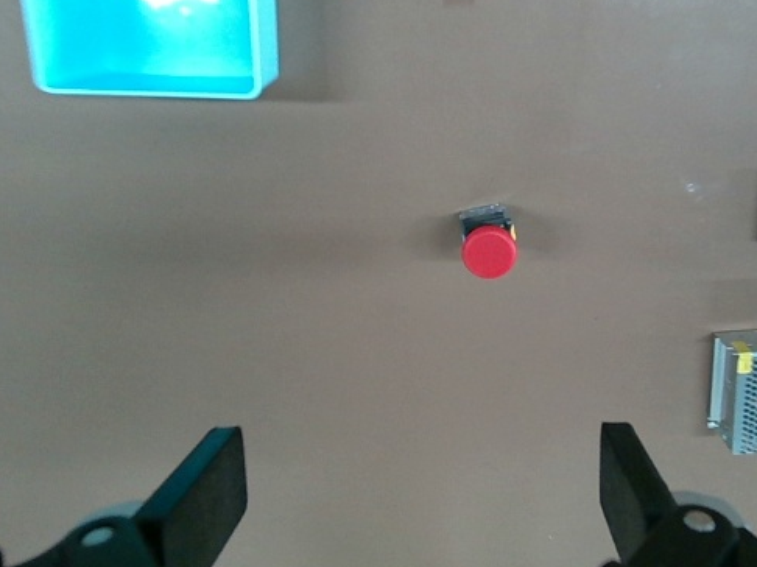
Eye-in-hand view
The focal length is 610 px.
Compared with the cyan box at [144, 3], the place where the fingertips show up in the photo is lower.
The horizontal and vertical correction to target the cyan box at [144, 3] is 22.6 cm to the left and 19.0 cm up.
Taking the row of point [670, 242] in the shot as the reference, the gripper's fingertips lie below it.
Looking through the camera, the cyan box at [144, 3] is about 44.1 cm away.
